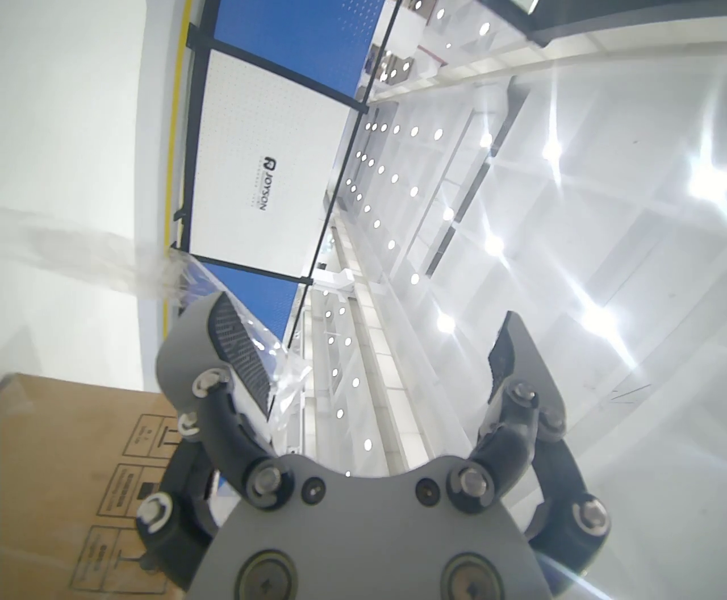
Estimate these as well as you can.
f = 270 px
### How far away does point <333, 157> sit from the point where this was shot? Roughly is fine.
I'd say 2.04 m.

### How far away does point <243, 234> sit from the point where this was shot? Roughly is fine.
I'd say 2.21 m.

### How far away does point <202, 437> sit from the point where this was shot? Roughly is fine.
I'd say 0.07 m.

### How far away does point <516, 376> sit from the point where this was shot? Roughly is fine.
I'd say 0.09 m.

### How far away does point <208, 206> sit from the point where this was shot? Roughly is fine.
I'd say 2.05 m.

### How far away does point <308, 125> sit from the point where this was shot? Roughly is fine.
I'd say 1.90 m.

